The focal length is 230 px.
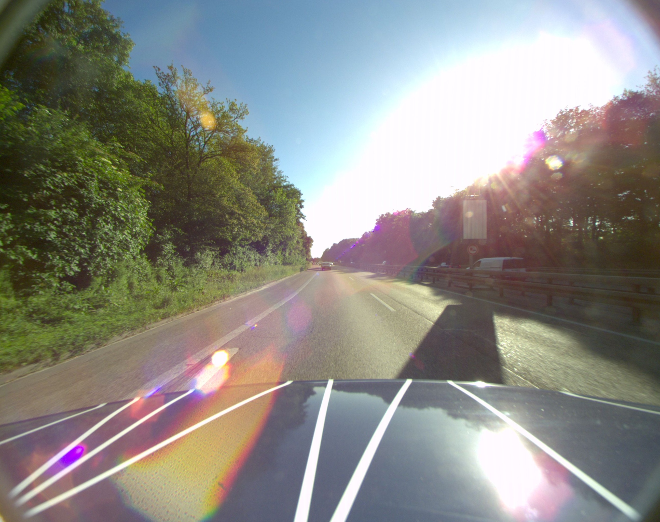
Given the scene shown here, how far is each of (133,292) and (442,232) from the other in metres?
46.5

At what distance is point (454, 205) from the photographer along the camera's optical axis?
133 ft

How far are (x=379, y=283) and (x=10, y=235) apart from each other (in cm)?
1570

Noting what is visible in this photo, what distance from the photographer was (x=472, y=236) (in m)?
12.0

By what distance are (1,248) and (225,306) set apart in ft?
19.1

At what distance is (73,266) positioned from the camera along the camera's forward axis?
713 centimetres

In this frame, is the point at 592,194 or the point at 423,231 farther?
the point at 423,231

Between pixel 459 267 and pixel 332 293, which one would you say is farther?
pixel 459 267

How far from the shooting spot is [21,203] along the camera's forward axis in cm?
610

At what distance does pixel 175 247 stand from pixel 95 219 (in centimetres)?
587

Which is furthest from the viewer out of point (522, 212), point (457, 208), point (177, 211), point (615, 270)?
point (457, 208)

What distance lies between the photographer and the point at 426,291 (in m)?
11.7

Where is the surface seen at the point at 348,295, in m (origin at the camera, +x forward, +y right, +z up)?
(11.54, 0.84, -1.56)

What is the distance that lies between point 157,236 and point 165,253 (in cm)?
112

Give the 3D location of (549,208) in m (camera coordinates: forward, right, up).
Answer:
(23.21, 21.88, 5.49)

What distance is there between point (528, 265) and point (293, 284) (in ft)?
50.1

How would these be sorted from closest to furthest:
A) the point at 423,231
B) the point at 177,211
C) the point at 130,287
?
the point at 130,287
the point at 177,211
the point at 423,231

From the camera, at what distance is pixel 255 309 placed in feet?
28.7

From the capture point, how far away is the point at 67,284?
7.64 meters

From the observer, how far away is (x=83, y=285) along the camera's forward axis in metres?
7.89

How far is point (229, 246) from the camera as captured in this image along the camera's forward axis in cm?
2064

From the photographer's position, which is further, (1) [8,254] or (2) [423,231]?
(2) [423,231]

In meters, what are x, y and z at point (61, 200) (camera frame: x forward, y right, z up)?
(6.88, -8.02, 1.85)
